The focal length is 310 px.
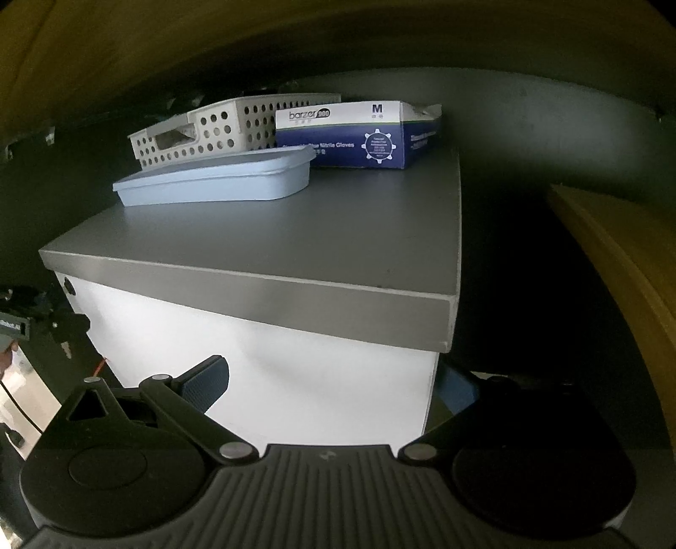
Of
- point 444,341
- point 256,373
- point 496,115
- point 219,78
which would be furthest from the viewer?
point 496,115

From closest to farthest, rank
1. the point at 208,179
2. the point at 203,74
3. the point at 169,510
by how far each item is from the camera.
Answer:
the point at 169,510 → the point at 208,179 → the point at 203,74

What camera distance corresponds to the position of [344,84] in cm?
51.6

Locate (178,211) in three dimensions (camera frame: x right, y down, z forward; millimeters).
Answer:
(-123, -58, 231)

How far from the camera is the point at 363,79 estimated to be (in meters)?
0.50

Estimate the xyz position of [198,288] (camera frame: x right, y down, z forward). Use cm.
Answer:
(-6.4, 0.3, 14.4)

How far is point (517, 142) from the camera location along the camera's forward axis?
45.5cm

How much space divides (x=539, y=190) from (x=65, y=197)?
2.608 feet

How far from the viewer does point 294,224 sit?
16.9 cm

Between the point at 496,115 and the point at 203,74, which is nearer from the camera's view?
the point at 203,74

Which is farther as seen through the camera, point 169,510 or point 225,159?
point 225,159

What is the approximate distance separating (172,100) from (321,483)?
633 millimetres

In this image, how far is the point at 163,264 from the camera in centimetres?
14.8

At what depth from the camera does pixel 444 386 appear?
109mm

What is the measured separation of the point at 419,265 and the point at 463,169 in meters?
0.50

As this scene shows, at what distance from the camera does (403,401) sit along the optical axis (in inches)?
4.99

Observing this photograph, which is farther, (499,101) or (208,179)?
(499,101)

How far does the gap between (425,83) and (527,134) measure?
0.21 meters

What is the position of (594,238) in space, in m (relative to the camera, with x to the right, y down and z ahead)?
(0.219, -0.037, 0.191)

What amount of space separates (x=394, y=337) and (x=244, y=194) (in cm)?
16.1

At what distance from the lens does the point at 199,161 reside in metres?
0.27

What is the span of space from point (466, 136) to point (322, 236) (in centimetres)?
48.5

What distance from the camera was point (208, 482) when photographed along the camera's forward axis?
1.82 inches
